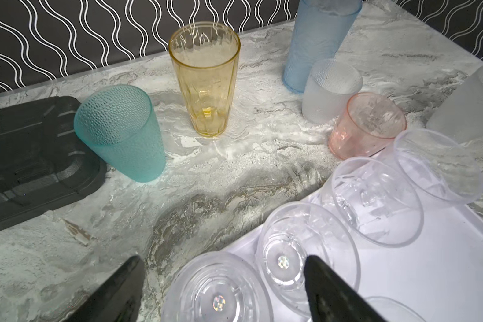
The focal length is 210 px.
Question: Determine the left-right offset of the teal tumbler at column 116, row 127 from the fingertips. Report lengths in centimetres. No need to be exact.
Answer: That's 14 centimetres to the left.

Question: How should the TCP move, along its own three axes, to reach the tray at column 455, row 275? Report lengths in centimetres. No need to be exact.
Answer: In the end effector's own frame, reaching the tray at column 455, row 275 takes a move of 27 centimetres to the right, 14 centimetres down and 9 centimetres forward.

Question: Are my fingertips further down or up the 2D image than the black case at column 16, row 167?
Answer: In the 2D image, the fingertips appear further down.

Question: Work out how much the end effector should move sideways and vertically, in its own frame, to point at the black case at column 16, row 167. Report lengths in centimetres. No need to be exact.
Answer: Go 24 centimetres to the left and 3 centimetres down.

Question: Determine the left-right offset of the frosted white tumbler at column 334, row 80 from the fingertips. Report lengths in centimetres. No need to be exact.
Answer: That's 17 centimetres to the right.

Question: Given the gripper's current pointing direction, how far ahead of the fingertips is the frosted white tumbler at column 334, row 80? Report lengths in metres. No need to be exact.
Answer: 0.26 metres.

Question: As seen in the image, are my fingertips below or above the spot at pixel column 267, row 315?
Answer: In the image, the fingertips are above the spot at pixel column 267, row 315.

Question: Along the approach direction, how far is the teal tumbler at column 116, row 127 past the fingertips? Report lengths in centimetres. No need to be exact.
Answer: Looks like 18 centimetres.

